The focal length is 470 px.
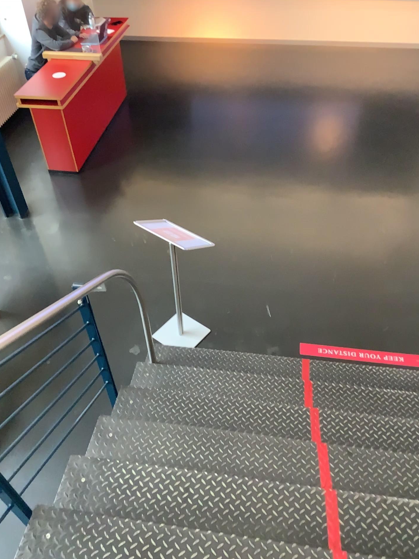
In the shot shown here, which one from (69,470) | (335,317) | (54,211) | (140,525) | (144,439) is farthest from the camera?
(54,211)

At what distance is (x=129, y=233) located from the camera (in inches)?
178

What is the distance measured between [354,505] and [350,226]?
3068 millimetres

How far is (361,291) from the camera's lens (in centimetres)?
393

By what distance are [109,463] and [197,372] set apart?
3.26ft

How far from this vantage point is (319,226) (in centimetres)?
454

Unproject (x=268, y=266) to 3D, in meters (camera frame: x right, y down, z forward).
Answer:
(0.53, -0.11, 4.18)

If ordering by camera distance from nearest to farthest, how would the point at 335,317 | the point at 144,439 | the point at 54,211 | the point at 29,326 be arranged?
the point at 29,326, the point at 144,439, the point at 335,317, the point at 54,211

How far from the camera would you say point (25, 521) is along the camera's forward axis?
1781 mm

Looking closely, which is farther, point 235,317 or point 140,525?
point 235,317

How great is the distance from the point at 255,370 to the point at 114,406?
97 cm

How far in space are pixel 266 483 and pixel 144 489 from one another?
1.71 ft

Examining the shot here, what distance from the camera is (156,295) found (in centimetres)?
402

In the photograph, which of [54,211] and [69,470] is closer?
[69,470]

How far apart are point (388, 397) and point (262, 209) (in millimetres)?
2443

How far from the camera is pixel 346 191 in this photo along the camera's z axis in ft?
16.3

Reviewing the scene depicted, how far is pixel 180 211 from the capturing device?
4686 millimetres

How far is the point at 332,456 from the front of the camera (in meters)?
2.24

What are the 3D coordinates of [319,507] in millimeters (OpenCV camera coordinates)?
(443, 918, 1902)

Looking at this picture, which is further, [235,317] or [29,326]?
[235,317]

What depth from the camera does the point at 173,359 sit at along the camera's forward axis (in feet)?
10.7

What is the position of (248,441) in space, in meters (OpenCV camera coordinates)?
(0.20, 0.80, 2.34)

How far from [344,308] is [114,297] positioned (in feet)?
6.12
